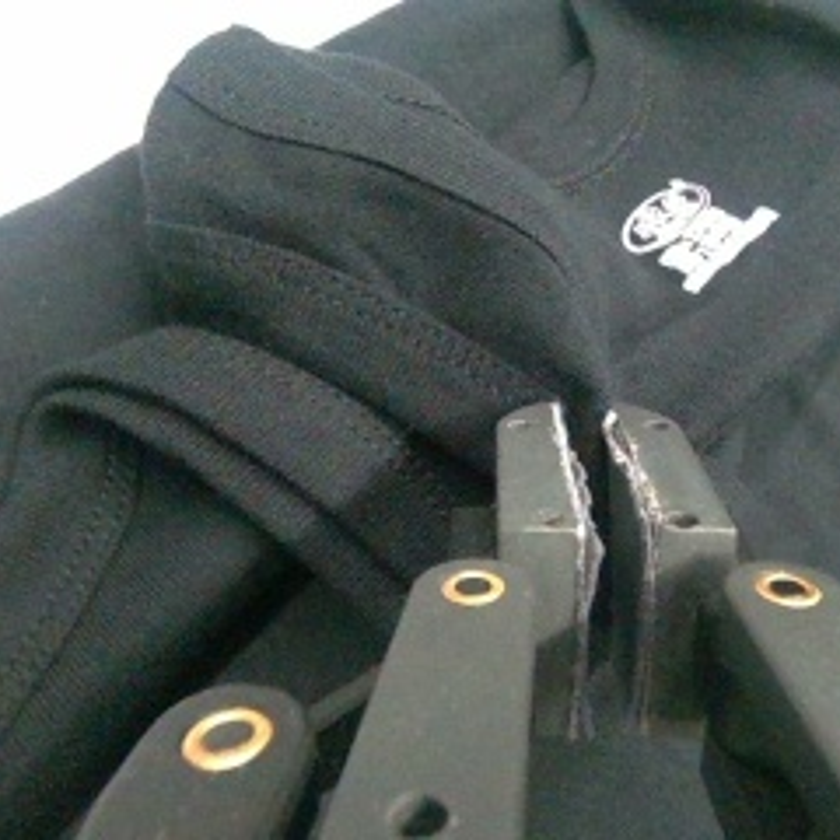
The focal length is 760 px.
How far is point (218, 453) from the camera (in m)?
0.10
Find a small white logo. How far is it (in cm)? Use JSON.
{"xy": [677, 222], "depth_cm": 17.1}
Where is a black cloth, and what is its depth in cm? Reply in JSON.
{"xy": [232, 341], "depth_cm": 11.0}
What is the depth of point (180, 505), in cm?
10.4
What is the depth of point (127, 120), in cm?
15.3
